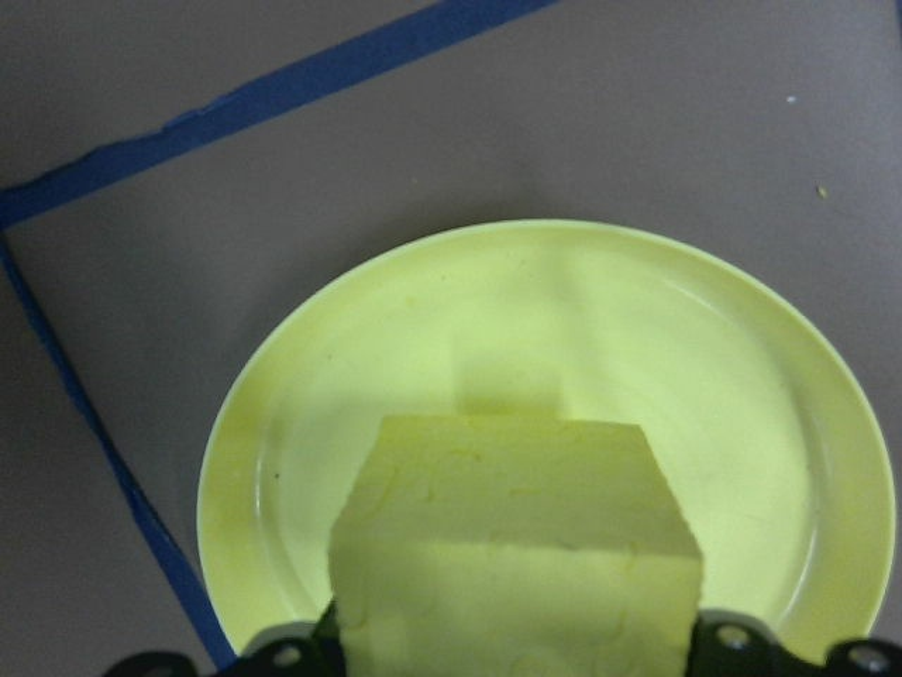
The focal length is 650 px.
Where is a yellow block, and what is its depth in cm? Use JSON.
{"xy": [513, 557], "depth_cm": 11.1}
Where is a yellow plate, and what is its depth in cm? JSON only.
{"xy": [634, 316], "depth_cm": 18.4}
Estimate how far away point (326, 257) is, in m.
0.192
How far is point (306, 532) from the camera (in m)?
0.213
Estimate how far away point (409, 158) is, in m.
0.178
